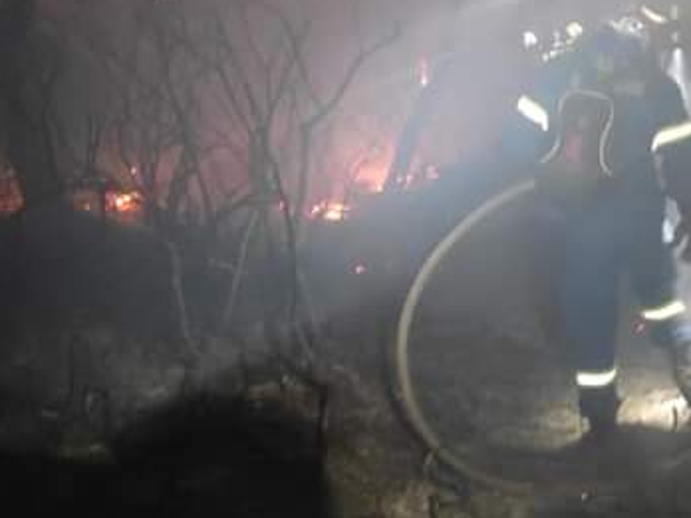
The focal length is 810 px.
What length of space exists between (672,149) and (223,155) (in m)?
15.7

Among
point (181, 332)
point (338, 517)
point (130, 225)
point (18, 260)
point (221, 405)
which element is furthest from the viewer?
point (130, 225)

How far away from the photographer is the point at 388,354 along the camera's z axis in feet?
14.7

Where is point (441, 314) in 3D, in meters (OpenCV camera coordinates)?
(0.77, 0.43, 6.41)

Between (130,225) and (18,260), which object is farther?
(130,225)

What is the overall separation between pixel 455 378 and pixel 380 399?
95 centimetres

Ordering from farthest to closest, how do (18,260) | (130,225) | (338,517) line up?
(130,225) → (18,260) → (338,517)

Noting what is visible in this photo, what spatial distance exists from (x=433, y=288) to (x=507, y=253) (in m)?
0.86

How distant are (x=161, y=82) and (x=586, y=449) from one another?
375cm

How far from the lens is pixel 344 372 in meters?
4.91

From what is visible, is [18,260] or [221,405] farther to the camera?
[18,260]

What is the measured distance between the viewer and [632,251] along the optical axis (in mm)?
4443

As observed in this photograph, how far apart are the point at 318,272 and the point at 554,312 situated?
204 cm

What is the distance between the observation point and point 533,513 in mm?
3539

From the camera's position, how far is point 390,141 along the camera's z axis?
18.2m

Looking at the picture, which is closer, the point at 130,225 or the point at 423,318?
the point at 423,318

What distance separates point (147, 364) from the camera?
203 inches

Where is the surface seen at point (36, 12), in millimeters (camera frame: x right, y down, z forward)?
(-2659, -2164, 7320)

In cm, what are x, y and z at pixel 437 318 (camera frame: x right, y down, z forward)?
(73, 45, 635)

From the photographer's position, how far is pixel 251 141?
17.7 feet

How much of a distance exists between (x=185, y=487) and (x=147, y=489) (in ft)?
0.50

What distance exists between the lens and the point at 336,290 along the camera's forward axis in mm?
6673

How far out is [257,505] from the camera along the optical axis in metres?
3.58
